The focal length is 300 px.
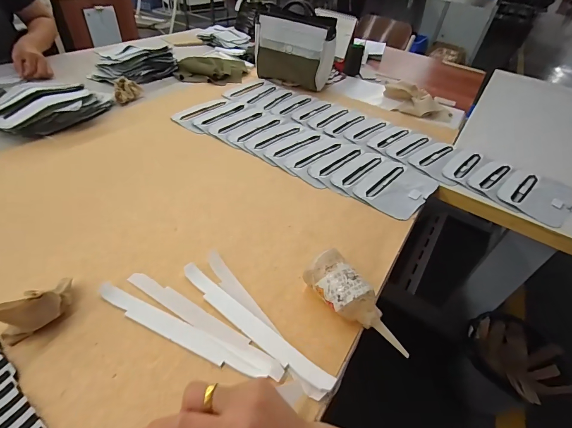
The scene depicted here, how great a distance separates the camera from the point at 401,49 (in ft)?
5.41

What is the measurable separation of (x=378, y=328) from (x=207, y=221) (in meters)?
0.33

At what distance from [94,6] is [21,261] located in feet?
6.50

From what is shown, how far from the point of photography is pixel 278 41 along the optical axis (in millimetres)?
914

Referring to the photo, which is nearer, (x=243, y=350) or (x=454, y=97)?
(x=243, y=350)

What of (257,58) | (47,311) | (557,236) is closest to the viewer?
(47,311)

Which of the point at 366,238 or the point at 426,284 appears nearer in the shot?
the point at 366,238

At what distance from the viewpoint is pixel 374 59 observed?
131.0cm

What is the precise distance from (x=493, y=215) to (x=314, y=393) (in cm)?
53.8

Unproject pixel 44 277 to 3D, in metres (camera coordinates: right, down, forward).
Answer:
(-0.348, 0.091, 0.437)

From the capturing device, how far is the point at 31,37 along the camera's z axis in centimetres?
85.0

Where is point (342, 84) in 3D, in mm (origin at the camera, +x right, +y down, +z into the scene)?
(206, -472, 1076)

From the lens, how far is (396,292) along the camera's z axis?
48.84 inches

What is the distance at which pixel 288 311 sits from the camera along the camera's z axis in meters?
0.42

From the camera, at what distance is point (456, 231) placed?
1510mm

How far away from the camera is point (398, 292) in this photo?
1241mm

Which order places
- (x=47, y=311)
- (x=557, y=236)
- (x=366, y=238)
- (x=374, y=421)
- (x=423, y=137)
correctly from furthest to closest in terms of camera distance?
(x=374, y=421), (x=423, y=137), (x=557, y=236), (x=366, y=238), (x=47, y=311)

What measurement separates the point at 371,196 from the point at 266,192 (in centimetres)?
21.8

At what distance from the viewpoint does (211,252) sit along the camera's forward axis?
19.08 inches

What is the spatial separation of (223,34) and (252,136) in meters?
0.71

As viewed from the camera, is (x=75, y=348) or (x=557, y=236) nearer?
(x=75, y=348)

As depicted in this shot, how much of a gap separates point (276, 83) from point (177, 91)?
31.5 centimetres

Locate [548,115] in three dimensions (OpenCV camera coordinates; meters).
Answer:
(0.894, -0.338, 1.000)
